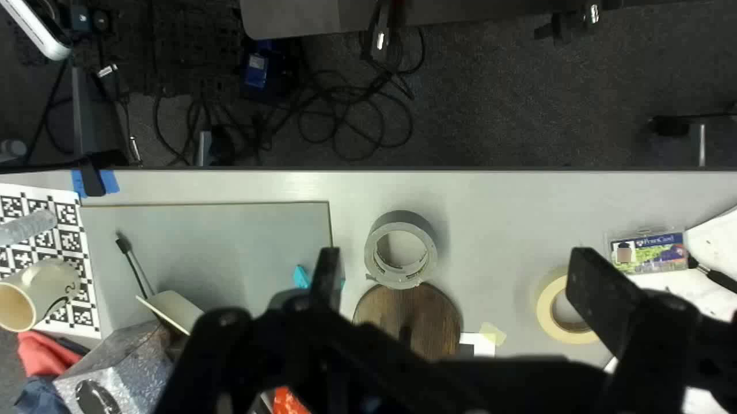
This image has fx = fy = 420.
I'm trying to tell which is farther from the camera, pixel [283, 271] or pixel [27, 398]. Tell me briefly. Pixel [27, 398] is the farther one.
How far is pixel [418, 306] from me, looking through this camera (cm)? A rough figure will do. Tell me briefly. 66 centimetres, roughly.
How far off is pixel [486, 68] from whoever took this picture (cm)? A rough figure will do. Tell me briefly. I'd estimate 125 centimetres.
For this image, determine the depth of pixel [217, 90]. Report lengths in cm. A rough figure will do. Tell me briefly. About 93 centimetres from the camera.
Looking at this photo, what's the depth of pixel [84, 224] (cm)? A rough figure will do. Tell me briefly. About 70 centimetres.
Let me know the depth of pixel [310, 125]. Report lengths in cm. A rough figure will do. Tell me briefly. The depth is 138 centimetres.
